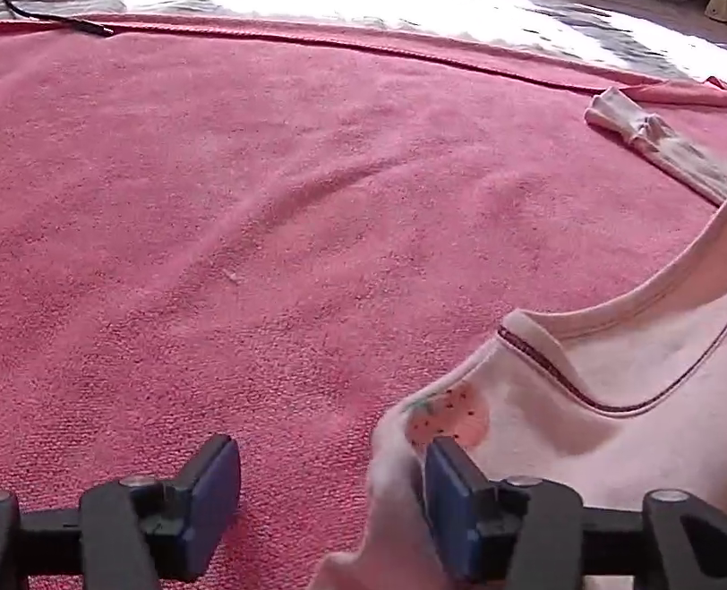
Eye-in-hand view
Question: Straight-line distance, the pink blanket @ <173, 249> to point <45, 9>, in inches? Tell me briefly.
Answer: Just about 13.0 in.

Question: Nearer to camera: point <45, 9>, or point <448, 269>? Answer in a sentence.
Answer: That would be point <448, 269>.

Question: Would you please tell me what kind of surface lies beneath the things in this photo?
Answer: A pink, soft-looking fabric.

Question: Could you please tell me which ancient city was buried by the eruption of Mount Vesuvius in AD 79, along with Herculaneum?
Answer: Pompeii.

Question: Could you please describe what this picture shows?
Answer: A pale pink garment with a strawberry print lies on a darker pink fabric, with the dark jaws of a gripper in the foreground.

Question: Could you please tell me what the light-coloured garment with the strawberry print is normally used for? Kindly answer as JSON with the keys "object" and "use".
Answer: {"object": "garment", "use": "being worn as clothing"}

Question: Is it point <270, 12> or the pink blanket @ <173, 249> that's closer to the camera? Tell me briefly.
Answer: Looks like the pink blanket @ <173, 249>.

